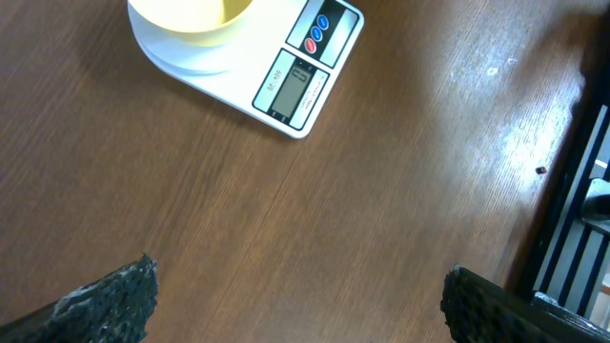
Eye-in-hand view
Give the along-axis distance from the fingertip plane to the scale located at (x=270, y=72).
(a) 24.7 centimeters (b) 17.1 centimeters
(a)
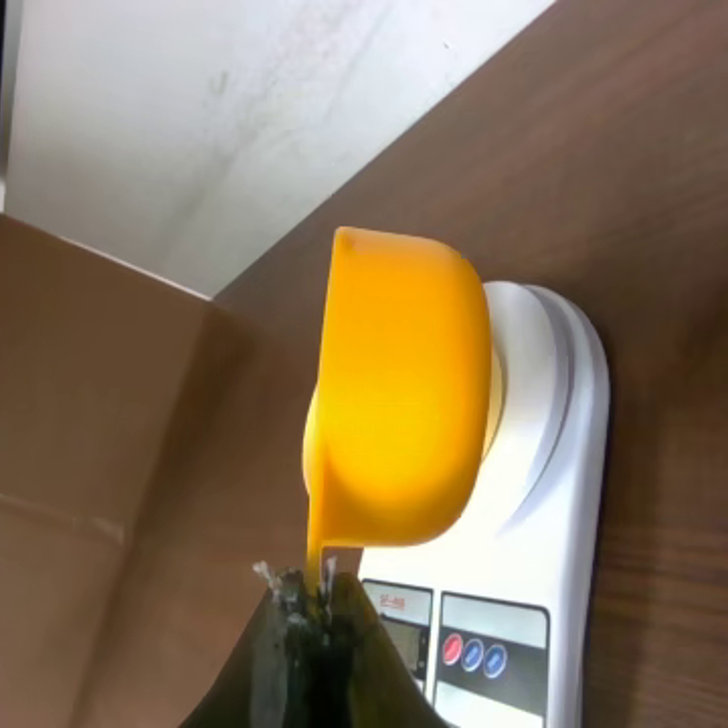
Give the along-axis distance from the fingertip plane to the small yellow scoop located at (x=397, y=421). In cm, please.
1.8 centimeters.
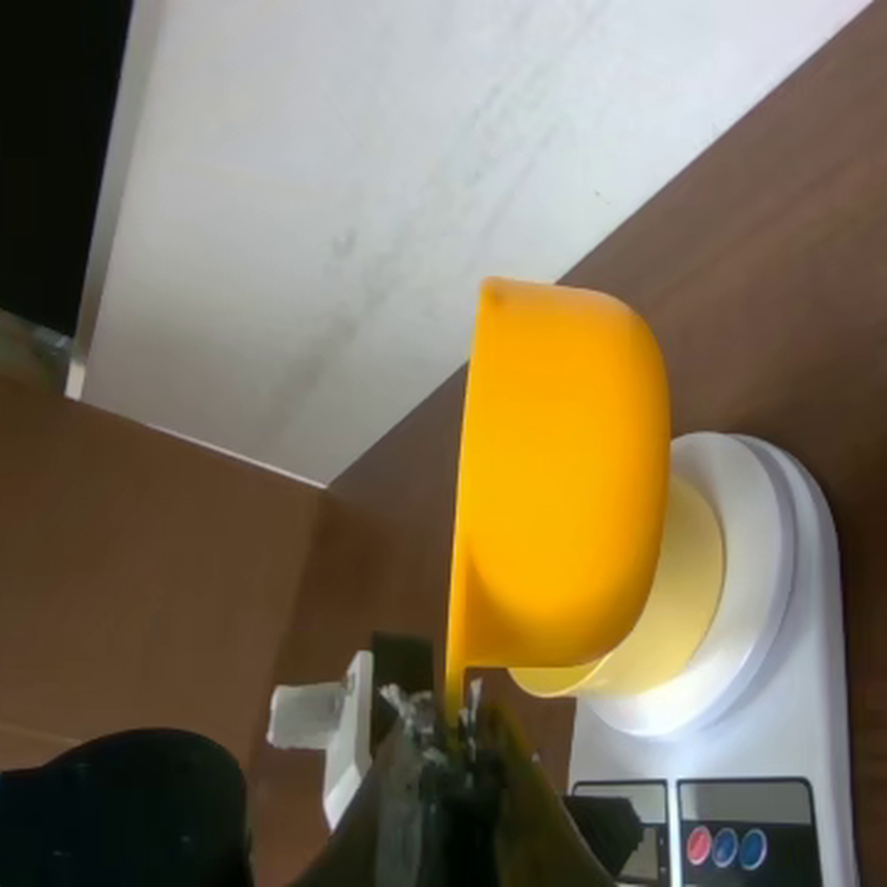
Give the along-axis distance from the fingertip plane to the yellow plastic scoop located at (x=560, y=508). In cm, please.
1.8 centimeters.
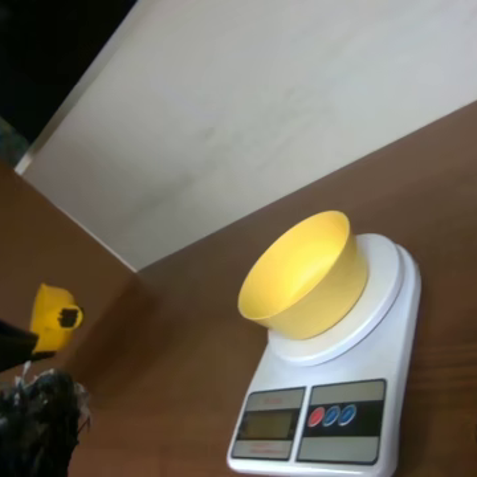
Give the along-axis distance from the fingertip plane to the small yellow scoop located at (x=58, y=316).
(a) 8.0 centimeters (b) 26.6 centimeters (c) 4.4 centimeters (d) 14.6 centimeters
(b)
